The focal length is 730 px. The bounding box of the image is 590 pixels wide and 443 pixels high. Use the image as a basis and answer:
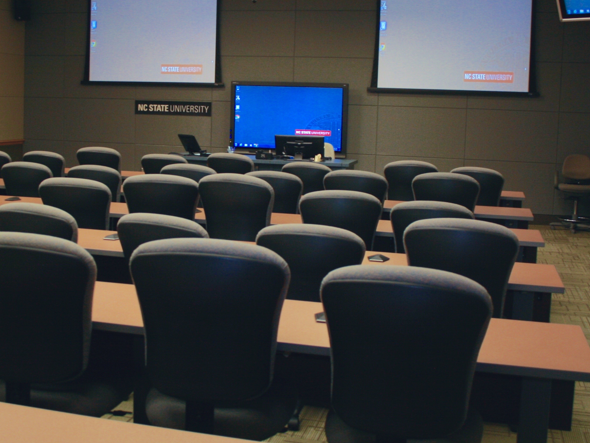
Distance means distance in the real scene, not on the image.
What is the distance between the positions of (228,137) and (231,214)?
6.48 m

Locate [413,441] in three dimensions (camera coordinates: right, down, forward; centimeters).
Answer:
(35, 65, 223)

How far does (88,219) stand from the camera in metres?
4.43

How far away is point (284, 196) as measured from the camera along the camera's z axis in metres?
5.51

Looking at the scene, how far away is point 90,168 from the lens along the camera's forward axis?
524cm

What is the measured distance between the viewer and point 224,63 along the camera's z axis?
10.6m

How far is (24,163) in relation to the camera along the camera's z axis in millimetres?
5325

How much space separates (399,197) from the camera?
255 inches

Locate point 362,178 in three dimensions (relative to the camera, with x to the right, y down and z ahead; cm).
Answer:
(47, -31, 521)

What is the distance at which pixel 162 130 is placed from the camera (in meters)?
11.0

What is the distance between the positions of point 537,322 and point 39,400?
1.79 meters

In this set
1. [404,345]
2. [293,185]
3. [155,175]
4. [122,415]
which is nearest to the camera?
[404,345]

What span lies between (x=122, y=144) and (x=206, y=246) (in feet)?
31.1

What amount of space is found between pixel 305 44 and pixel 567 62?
3477 millimetres

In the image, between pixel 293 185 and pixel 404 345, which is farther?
pixel 293 185

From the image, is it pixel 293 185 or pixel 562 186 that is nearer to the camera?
pixel 293 185

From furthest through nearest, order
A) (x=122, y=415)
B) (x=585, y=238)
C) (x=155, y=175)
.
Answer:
(x=585, y=238), (x=155, y=175), (x=122, y=415)

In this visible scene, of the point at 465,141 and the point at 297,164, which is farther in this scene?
the point at 465,141

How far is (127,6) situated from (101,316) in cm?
922

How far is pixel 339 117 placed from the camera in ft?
33.6

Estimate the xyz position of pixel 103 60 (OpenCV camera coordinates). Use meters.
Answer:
(-2.97, -2.50, 11.00)

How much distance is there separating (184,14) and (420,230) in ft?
28.2

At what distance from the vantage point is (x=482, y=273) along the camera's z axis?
2912 mm
